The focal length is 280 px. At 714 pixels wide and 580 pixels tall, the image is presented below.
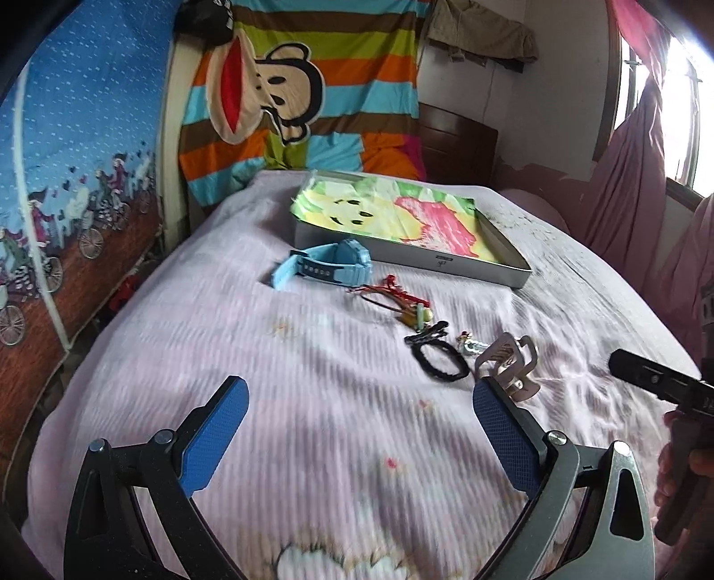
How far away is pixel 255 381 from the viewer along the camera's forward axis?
0.492 feet

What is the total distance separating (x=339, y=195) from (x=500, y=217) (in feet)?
1.176

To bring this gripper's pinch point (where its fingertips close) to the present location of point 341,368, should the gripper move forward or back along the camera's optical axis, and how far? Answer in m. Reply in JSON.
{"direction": "forward", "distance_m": 0.047}

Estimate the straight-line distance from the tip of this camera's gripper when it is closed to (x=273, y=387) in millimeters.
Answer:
55

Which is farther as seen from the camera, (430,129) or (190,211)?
(430,129)

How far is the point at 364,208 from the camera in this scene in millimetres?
440

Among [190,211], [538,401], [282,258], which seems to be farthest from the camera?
[190,211]

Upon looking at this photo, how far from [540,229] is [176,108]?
146.8 centimetres

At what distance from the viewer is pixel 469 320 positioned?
27.9 centimetres

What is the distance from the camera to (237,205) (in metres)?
0.474

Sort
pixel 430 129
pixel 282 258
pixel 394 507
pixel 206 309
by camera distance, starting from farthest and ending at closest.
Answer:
pixel 430 129 > pixel 282 258 > pixel 206 309 > pixel 394 507

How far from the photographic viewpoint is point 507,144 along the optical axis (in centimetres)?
146.6

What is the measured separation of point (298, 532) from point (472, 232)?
0.515 m

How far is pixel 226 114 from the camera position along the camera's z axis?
3.136ft

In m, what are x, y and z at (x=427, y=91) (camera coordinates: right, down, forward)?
(0.437, -1.327, 1.326)

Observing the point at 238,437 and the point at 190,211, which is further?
the point at 190,211

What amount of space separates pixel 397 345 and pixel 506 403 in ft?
0.442

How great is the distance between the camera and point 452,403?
0.551 ft

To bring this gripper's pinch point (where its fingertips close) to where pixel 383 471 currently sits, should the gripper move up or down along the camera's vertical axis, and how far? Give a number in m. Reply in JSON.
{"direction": "down", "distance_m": 0.053}

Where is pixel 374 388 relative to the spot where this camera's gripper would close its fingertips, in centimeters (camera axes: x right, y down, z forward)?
(1.0, 2.1, 3.8)

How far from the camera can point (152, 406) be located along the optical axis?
0.114 m

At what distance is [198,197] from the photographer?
112.1cm

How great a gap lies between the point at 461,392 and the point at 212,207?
1364mm

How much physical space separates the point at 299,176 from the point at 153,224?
2.184 feet

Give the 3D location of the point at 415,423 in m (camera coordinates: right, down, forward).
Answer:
(0.034, 0.073, 0.150)

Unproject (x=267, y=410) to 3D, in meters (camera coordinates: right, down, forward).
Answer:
(-0.050, 0.060, 0.136)

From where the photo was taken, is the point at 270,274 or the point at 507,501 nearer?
the point at 507,501
